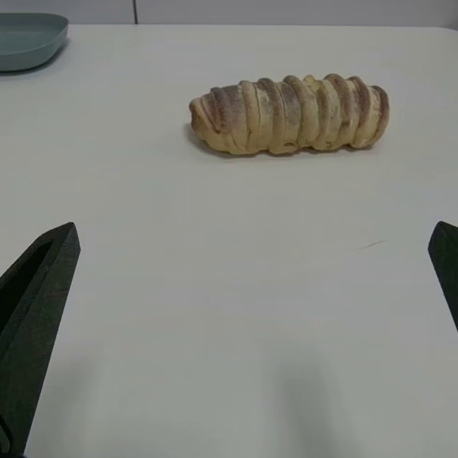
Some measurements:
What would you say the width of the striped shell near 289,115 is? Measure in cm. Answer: 5.6 centimeters.
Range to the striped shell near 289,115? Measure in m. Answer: 0.326 meters.
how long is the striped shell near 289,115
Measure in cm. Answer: 14.5 centimeters.
